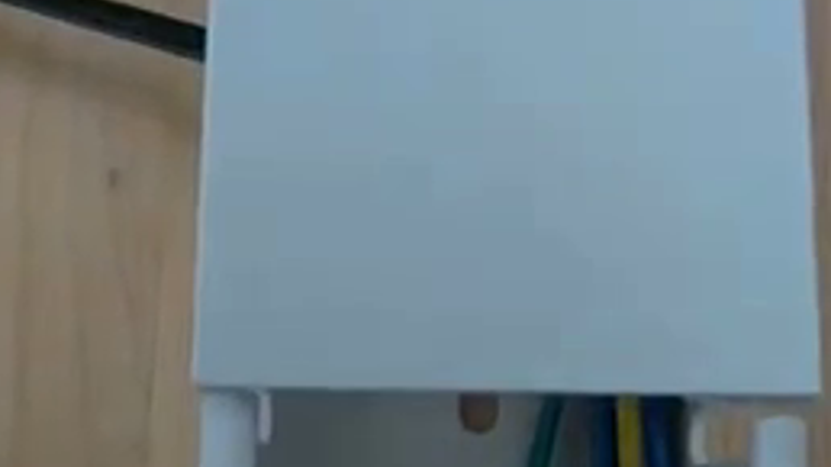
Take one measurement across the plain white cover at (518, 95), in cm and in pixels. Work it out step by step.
Real span ~ 5.1 cm
Edges: (207, 95), (806, 95)
Apparent span = 806 - 207 = 599 px
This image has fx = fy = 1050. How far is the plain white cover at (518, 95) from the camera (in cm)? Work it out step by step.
Distance = focal length * real span / apparent span = 1050 * 5.1 / 599 = 8.9 cm
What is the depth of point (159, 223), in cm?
13.6
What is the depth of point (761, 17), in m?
0.09
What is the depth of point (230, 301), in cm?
8.6
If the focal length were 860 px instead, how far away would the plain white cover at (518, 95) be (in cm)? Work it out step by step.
Distance = focal length * real span / apparent span = 860 * 5.1 / 599 = 7.3 cm
